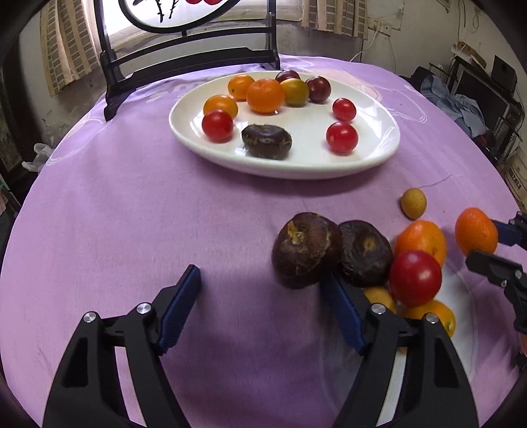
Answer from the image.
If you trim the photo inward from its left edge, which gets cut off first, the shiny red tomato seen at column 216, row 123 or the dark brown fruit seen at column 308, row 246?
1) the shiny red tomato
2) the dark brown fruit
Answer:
1
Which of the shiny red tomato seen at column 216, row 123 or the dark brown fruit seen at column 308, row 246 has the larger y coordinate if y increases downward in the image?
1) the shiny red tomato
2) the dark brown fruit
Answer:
2
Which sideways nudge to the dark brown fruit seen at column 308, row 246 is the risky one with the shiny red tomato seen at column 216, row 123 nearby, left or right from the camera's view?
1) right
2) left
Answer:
2
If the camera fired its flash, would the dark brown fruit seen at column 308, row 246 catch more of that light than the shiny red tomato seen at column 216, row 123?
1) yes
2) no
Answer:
1
